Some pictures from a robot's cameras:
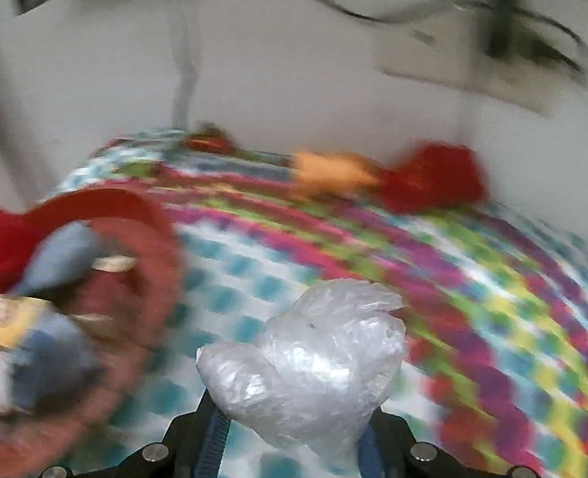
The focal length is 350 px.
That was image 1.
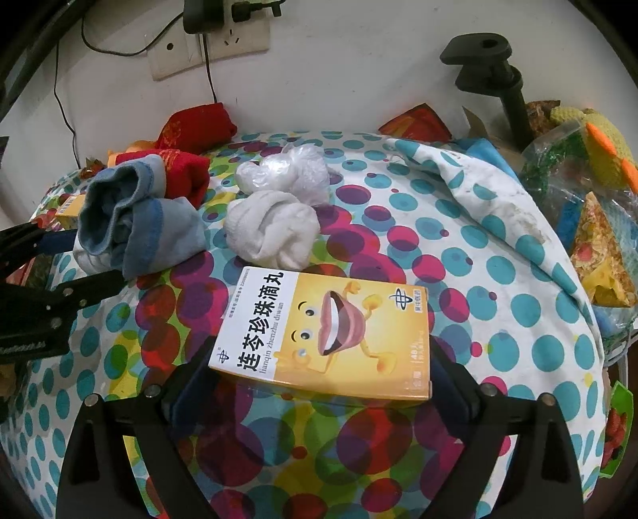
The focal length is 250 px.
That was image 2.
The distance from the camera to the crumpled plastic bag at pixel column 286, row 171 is 16 cm.
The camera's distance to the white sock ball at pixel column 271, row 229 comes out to 13 cm.
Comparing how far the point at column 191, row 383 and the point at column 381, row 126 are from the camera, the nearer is the point at column 191, row 383.
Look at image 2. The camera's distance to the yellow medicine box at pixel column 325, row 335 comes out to 9 cm.
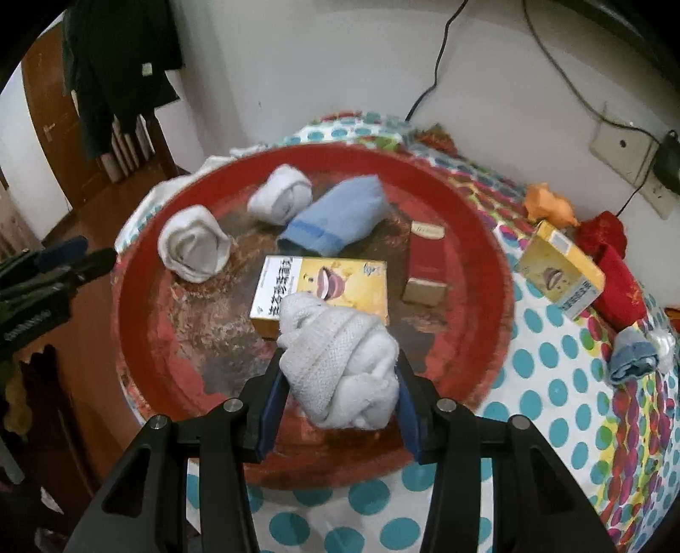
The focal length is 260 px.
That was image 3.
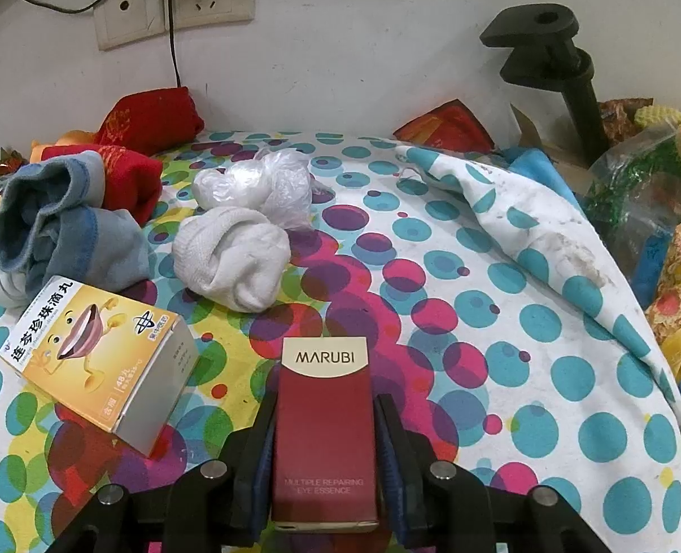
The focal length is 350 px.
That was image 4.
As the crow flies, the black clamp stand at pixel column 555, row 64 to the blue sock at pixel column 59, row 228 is 35 cm.
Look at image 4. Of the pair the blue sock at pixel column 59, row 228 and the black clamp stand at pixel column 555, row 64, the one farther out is the black clamp stand.
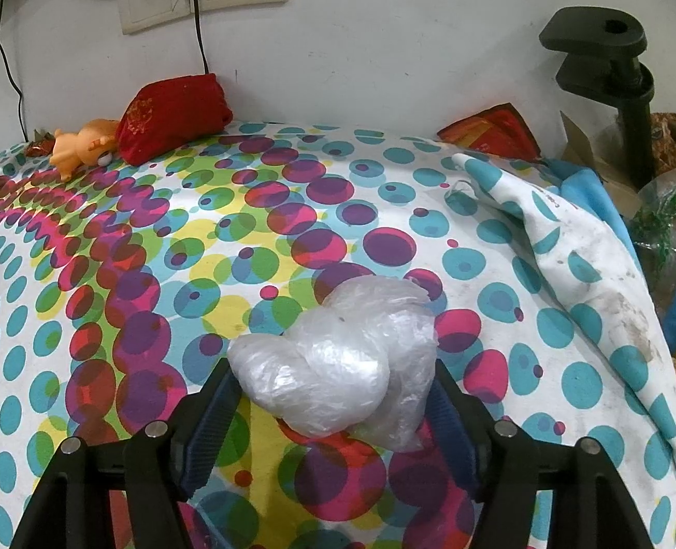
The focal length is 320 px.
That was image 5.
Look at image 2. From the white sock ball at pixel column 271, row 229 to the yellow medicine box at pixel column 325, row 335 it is 7 cm.
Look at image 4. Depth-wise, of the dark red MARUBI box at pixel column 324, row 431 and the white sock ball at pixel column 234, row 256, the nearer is the dark red MARUBI box.
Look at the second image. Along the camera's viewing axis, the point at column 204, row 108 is 23 cm out.
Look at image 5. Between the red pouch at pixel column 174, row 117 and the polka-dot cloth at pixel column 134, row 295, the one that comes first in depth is the polka-dot cloth.
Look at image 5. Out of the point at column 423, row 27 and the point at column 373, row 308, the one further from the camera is the point at column 423, row 27.
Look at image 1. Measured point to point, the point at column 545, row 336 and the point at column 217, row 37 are 46 cm apart.
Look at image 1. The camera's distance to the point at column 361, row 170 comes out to 33 cm.
